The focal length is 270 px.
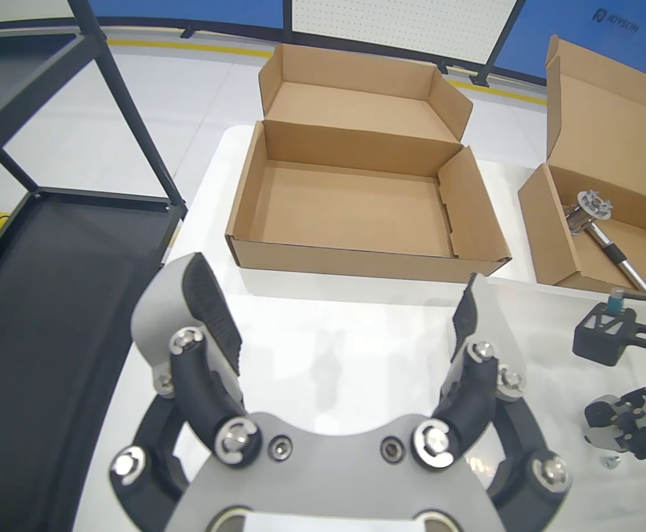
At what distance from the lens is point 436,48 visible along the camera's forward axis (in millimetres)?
1691

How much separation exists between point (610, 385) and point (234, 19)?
2.346m

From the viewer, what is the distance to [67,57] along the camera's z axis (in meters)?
0.317

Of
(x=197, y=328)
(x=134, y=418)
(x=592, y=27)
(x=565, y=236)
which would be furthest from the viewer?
(x=592, y=27)

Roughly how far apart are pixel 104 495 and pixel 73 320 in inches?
14.75

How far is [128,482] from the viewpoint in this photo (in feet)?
0.210

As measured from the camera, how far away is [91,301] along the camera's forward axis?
48.5cm

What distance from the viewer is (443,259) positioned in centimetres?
30.8

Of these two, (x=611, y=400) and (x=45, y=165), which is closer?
(x=611, y=400)

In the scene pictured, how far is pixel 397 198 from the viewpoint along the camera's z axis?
424mm

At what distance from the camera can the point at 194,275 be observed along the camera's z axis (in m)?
0.094

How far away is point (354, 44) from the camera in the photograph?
1687 mm

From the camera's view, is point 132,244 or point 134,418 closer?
point 134,418

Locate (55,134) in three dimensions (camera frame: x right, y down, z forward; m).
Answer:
(-1.330, -0.650, 1.234)

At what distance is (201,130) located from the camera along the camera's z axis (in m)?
1.339

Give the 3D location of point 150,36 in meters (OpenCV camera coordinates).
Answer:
(-1.188, -1.580, 1.714)

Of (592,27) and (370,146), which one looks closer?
(370,146)

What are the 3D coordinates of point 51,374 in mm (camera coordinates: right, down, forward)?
(-442, 177, 411)

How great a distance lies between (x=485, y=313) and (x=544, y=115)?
2.569 m

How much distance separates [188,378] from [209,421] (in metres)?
0.013

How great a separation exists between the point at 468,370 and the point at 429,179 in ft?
1.443

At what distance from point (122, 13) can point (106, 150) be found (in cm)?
116.0

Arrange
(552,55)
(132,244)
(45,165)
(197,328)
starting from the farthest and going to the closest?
(45,165)
(132,244)
(552,55)
(197,328)
